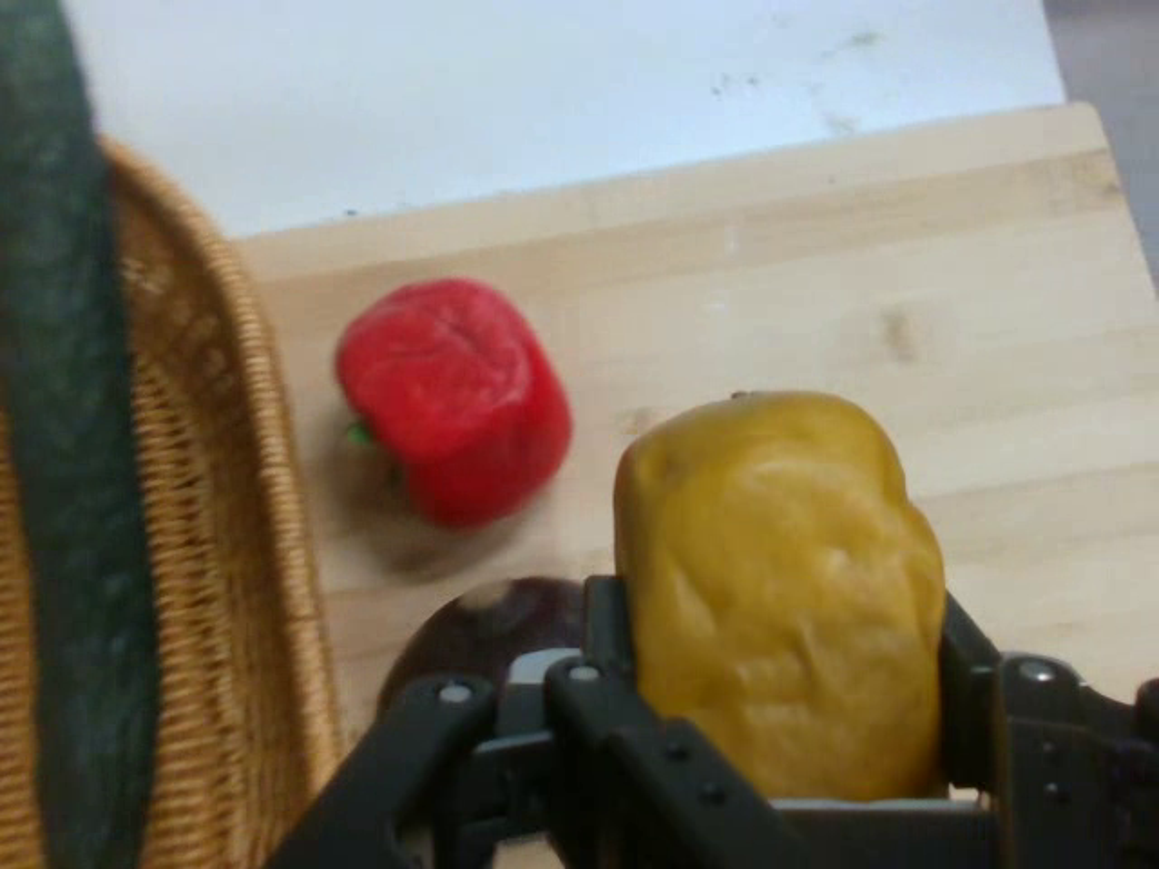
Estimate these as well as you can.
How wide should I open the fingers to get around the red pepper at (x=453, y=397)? 0.056 m
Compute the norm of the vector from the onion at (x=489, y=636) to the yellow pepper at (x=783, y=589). 0.175 m
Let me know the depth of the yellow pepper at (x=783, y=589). 0.147 m
